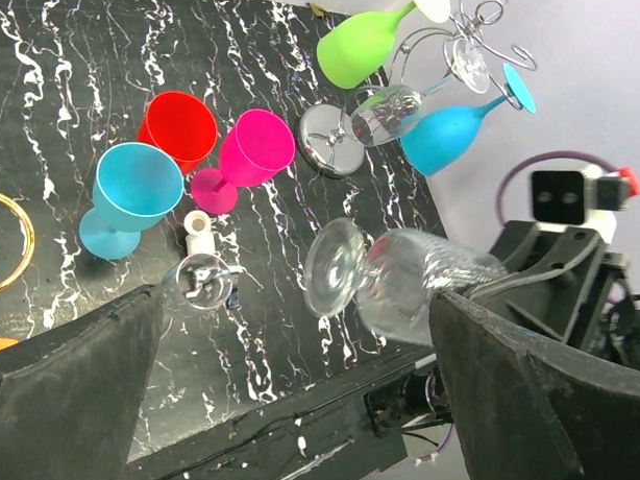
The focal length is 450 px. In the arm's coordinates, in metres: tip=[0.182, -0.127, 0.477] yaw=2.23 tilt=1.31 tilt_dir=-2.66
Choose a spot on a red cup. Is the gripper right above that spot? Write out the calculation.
Red cup: pixel (178, 126)
Where the gripper would land: (76, 385)
Gap right in the picture ≈ 0.046 m
Gap up in the picture ≈ 0.292 m
Picture right, in the arm's axes = (cos(yaw), sin(yaw)) = (cos(2.23), sin(2.23)) = (-0.612, 0.790)
Picture up, in the arm's axes = (-sin(yaw), cos(yaw)) = (-0.790, -0.612)
Move = gap right · picture right + gap up · picture up = 0.046 · (-0.612, 0.790) + 0.292 · (-0.790, -0.612) = (-0.259, -0.142) m
Target = tip + move = (0.182, -0.127) + (-0.259, -0.142) = (-0.077, -0.269) m
Distance to move = √((-0.259)² + (-0.142)²) = 0.295 m
Lined up (within 0.02 m)? 0.295 ≥ 0.02, so no
